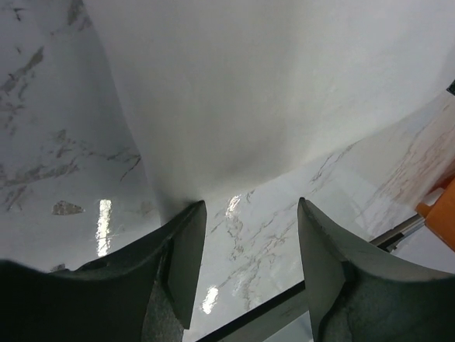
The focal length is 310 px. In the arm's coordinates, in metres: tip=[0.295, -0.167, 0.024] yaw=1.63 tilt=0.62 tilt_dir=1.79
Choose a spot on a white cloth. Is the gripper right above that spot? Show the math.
White cloth: pixel (245, 79)
Spot straight below the gripper: (230, 185)
Error right in the picture ≈ 0.008 m
Error up in the picture ≈ 0.059 m
Picture right, in the arm's axes = (cos(yaw), sin(yaw)) = (cos(1.63), sin(1.63)) = (-0.059, 0.998)
Picture up, in the arm's axes = (-sin(yaw), cos(yaw)) = (-0.998, -0.059)
Move = error right × picture right + error up × picture up = 0.008 × (-0.059, 0.998) + 0.059 × (-0.998, -0.059) = (-0.059, 0.005) m
New position = tip + move = (0.295, -0.167) + (-0.059, 0.005) = (0.236, -0.162) m
Length of the move = √((-0.059)² + 0.005²) = 0.059 m
Lined up (within 0.02 m)? 0.059 ≥ 0.02, so no
